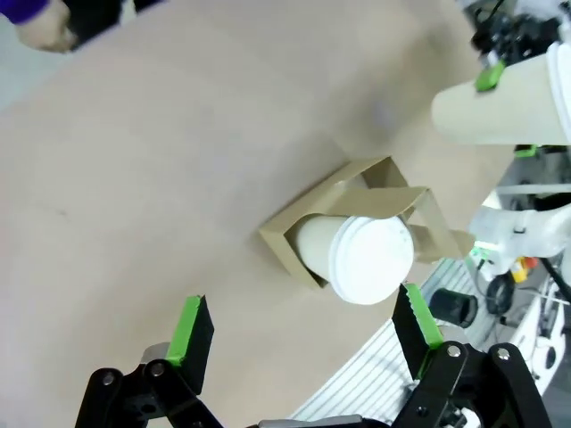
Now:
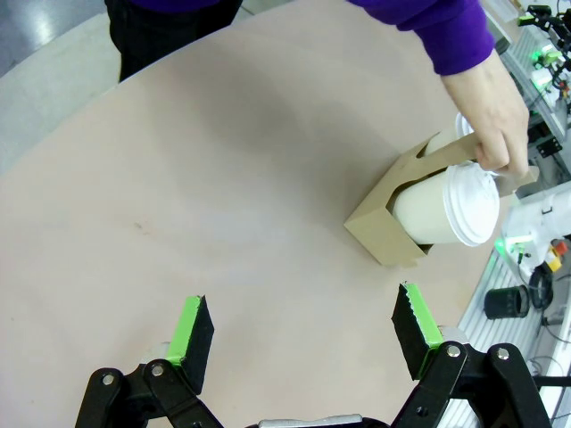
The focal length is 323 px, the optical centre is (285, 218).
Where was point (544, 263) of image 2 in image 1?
[509, 272]
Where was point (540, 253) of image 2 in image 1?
[504, 264]
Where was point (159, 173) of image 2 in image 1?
[86, 161]
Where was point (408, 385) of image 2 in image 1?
[308, 384]
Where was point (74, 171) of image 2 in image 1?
[14, 156]
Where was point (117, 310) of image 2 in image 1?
[46, 287]
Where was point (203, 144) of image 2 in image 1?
[132, 132]
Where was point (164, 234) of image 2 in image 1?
[87, 222]
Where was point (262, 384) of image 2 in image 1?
hidden
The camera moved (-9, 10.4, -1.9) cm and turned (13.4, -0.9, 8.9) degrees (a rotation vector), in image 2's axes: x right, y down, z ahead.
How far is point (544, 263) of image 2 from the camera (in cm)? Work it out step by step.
Match in image 1: (509, 272)
Lens distortion: too large to triangulate
Depth by eye ≈ 83.5 cm
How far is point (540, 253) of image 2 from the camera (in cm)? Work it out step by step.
Match in image 1: (504, 264)
Lens distortion: too large to triangulate
Depth by eye ≈ 73.9 cm
